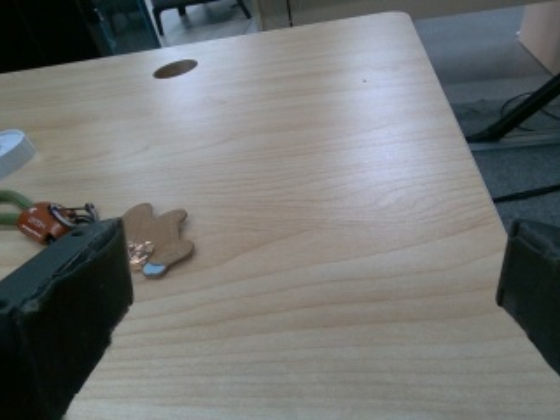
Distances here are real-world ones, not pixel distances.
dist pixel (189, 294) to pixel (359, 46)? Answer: ~11.6 inches
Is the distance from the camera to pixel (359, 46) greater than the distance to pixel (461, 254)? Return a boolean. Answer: True
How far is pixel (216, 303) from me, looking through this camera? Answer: Around 6.5 inches.
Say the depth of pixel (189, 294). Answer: Around 6.7 inches.
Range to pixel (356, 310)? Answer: Estimated at 5.9 inches.
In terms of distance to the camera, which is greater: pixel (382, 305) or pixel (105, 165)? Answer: Pixel (105, 165), by depth.
